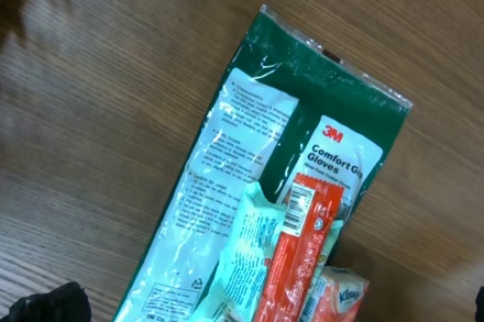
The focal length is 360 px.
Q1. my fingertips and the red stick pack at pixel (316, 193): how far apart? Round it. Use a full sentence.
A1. The red stick pack lies roughly 14 cm from the fingertips.

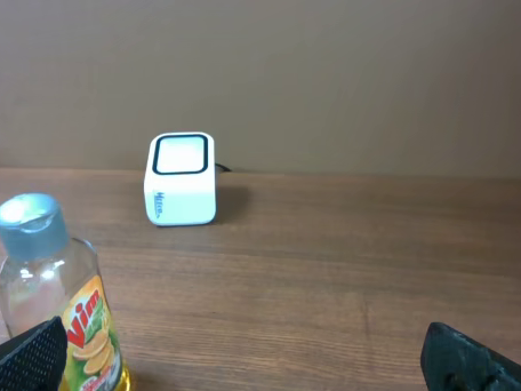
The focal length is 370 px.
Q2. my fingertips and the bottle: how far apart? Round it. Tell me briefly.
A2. The bottle lies roughly 15 cm from the fingertips.

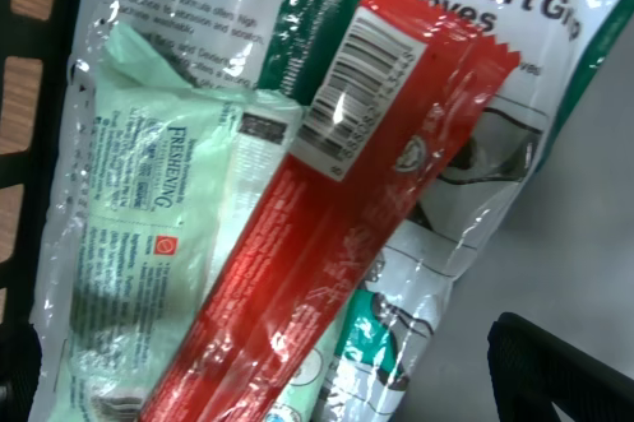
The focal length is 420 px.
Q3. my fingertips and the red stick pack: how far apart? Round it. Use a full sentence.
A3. The red stick pack lies roughly 7 cm from the fingertips.

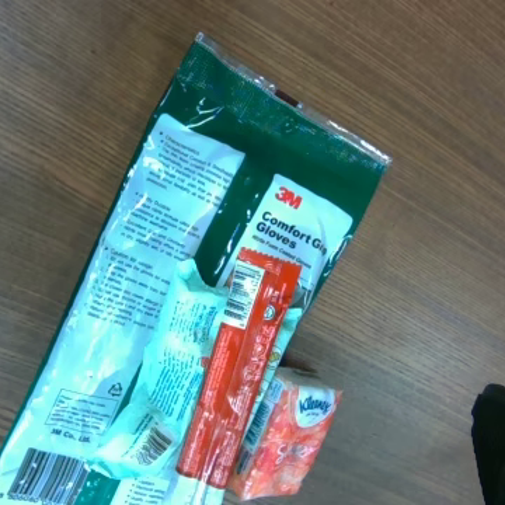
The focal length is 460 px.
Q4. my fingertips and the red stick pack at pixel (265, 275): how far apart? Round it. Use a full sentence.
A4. The red stick pack lies roughly 14 cm from the fingertips.

